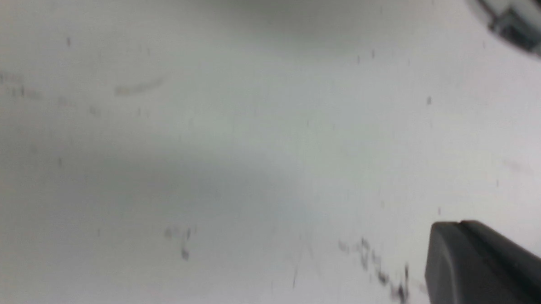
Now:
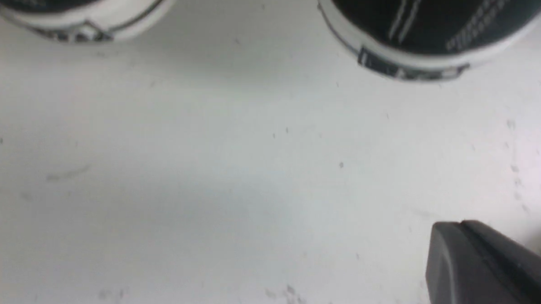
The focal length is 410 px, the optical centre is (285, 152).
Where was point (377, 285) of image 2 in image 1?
hidden
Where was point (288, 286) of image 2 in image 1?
[362, 239]
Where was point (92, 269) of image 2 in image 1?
[159, 208]
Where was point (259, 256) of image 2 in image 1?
[334, 206]
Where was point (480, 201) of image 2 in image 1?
out of view
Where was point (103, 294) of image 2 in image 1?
[168, 234]
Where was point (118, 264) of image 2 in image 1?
[186, 204]
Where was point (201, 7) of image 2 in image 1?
out of view
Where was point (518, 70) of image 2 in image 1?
out of view
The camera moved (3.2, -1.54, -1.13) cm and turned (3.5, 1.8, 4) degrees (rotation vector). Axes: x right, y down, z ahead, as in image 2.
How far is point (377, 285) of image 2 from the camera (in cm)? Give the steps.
Match in image 1: hidden, so can't triangulate
Depth ≈ 19.9 cm
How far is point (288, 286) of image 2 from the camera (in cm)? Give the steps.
Match in image 1: (362, 239)
Lens distortion: small
With the camera's turn undone = (362, 239) rotated by (-3.5, -1.8, -4) degrees = (357, 260)
Parallax in x = 357 - 288 = 69 px
Pixels from centre = 357 - 285 = 72 px
Depth = (focal length * move right - pixels from centre * move ahead) / parallax = (410 * 3.2 - 72 * (-1.13)) / 69 = (1312 - (-81.36)) / 69 = 1393.36 / 69 = 20.2 cm
